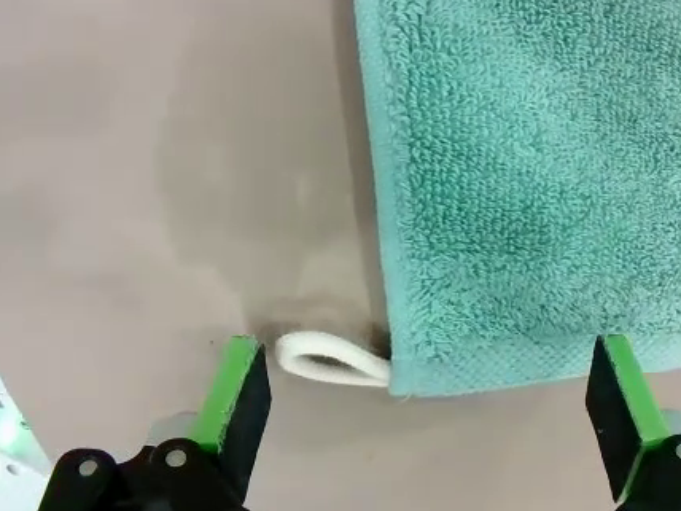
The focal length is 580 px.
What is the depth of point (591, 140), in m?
0.131
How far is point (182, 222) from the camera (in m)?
0.133
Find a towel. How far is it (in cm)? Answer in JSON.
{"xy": [635, 23], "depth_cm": 12.0}
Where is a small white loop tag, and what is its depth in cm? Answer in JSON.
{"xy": [299, 349], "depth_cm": 14.5}
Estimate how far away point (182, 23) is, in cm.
11.3
